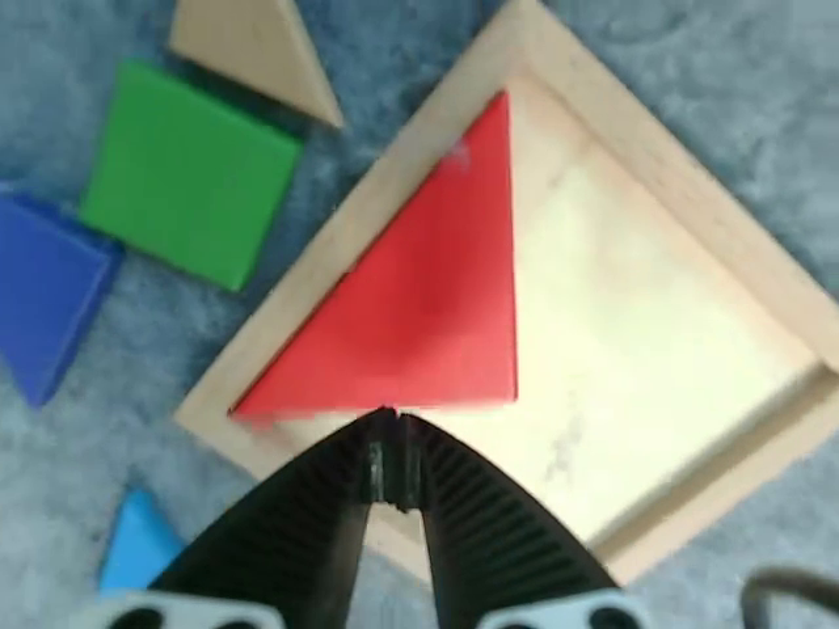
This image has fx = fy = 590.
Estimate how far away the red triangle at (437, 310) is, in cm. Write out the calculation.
Actual size ≈ 4.3 cm
Edge pixels: (368, 252), (516, 375)
Apparent size = sqrt((516 - 368)^2 + (375 - 252)^2) = 192 px
Depth = focal length * actual size / apparent size = 590 * 4.3 / 192 = 13.2 cm
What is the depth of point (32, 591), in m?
0.175
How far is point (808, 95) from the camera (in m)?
0.118
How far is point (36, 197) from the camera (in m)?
0.127
